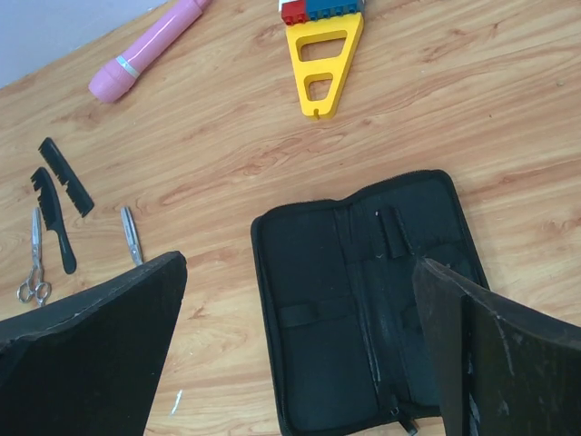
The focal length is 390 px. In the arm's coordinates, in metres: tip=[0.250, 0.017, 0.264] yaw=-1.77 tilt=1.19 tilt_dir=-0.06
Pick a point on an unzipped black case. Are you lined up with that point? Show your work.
Unzipped black case: at (368, 291)
Going straight down, the gripper lands at: (394, 303)
Gap right in the image: about -0.024 m
Gap up in the image: about 0.013 m
Image right, in the arm's axes = (cos(yaw), sin(yaw)) = (cos(-1.77), sin(-1.77)) = (-0.198, -0.980)
Image up, in the arm's axes = (-sin(yaw), cos(yaw)) = (0.980, -0.198)
Move = gap right * image right + gap up * image up = -0.024 * (-0.198, -0.980) + 0.013 * (0.980, -0.198) = (0.017, 0.021) m
Target = tip + move = (0.250, 0.017) + (0.017, 0.021) = (0.267, 0.038) m
Distance to move = sqrt(0.017^2 + 0.021^2) = 0.027 m
Lined up (within 0.02 m)? 0.027 >= 0.02, so no
